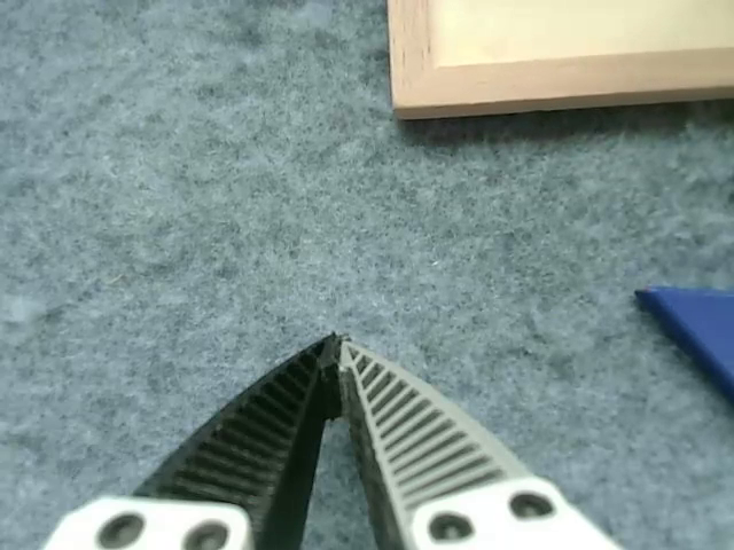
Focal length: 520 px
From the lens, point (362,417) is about 9.9cm away.
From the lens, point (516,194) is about 13.1cm away.
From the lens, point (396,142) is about 13.4cm away.
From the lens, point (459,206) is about 13.1cm away.
